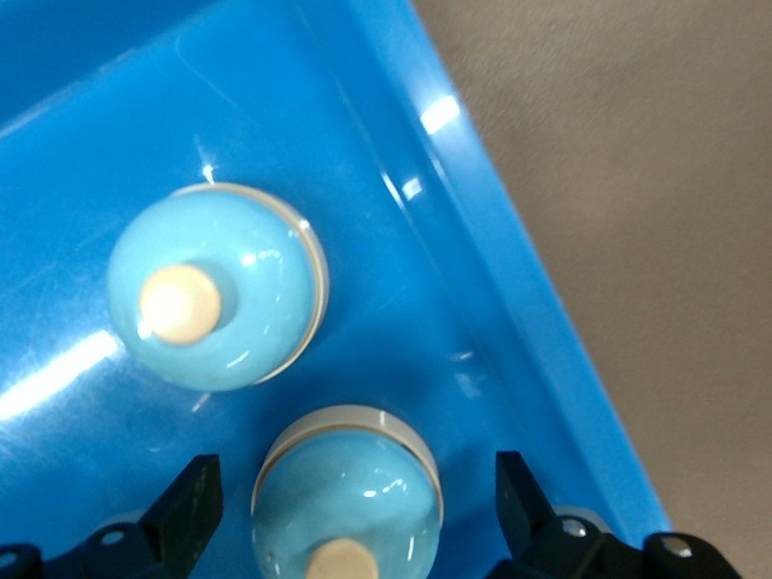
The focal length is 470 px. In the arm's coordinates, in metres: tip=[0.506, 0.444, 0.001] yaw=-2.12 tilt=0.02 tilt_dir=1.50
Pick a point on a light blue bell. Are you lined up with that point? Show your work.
Light blue bell: pixel (345, 507)
Going straight down, the gripper lands at: (358, 461)
Offset right in the image ≈ -0.001 m
Offset up in the image ≈ 0.004 m
Image right, in the arm's axes = (cos(yaw), sin(yaw)) = (cos(-2.12), sin(-2.12)) = (-0.522, -0.853)
Image up, in the arm's axes = (-sin(yaw), cos(yaw)) = (0.853, -0.522)
Move = offset right × image right + offset up × image up = -0.001 × (-0.522, -0.853) + 0.004 × (0.853, -0.522) = (0.004, -0.001) m
Goal = tip + move = (0.506, 0.444) + (0.004, -0.001) = (0.510, 0.443) m
Length of the move = √(0.004² + (-0.001)²) = 0.004 m
Lined up (within 0.02 m)? 0.004 < 0.02, so yes
